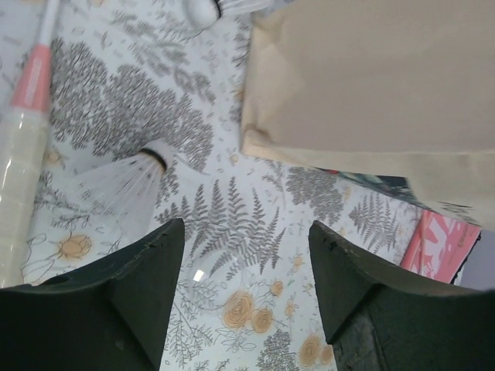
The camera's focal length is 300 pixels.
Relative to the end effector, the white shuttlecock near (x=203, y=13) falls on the left.
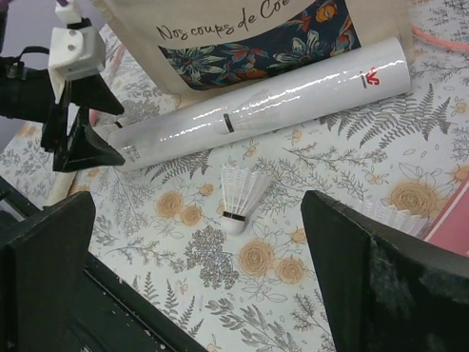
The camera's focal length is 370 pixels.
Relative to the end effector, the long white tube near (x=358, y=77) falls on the right.
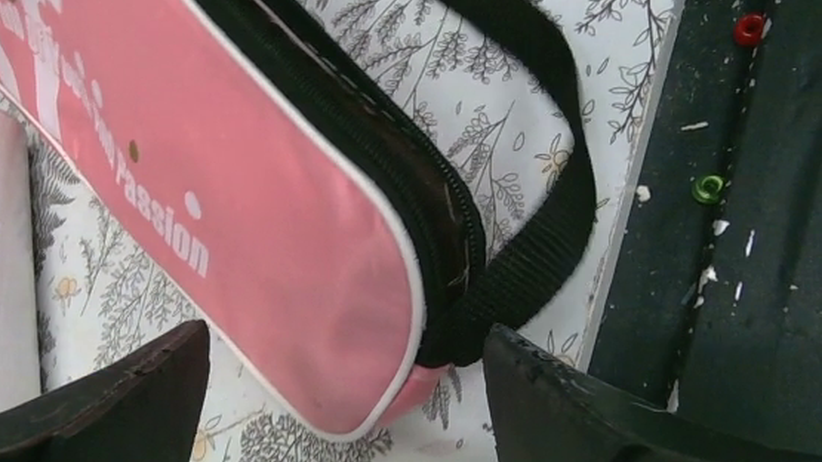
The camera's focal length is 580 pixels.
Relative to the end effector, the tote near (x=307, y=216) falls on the left.
